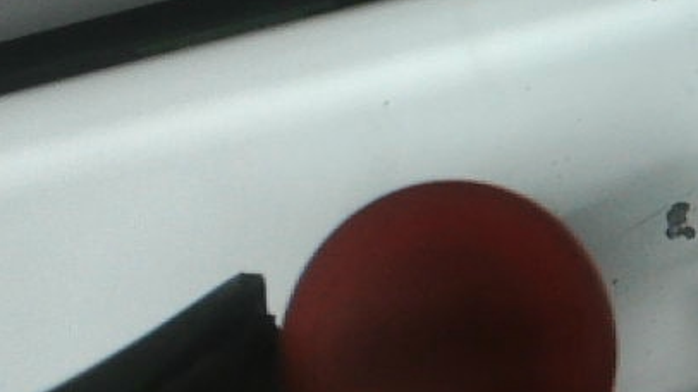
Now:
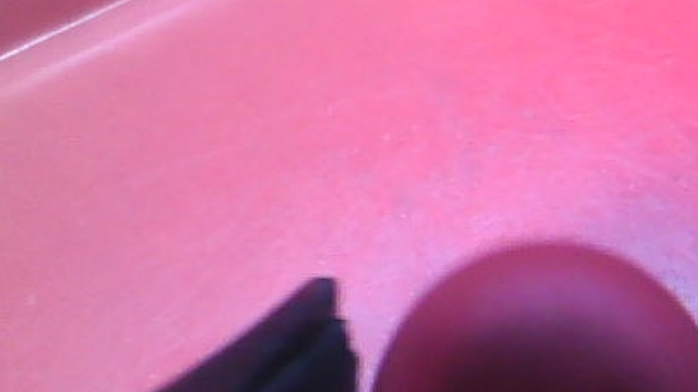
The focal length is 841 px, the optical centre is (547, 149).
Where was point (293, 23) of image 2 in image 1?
out of view
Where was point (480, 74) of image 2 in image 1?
out of view
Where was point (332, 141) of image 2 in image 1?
out of view
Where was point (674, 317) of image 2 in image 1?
on the gripper
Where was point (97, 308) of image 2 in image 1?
out of view
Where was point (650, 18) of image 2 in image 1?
out of view
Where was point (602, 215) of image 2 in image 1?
out of view
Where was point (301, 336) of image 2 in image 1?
on the gripper
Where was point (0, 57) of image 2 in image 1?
out of view
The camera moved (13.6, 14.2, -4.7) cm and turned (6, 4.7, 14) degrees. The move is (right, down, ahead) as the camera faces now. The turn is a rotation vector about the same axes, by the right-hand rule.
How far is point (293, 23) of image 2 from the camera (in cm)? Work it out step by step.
In image 1: out of view, so can't triangulate
Depth by eye ≈ 18.5 cm
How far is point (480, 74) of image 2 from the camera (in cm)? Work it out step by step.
In image 1: out of view, so can't triangulate
Depth by eye ≈ 18.0 cm
